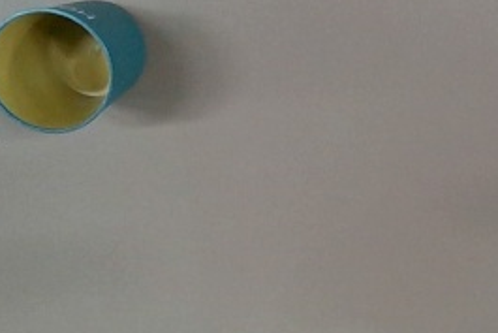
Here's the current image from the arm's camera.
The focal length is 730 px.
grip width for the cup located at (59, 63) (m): 0.111
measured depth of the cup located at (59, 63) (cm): 55.5
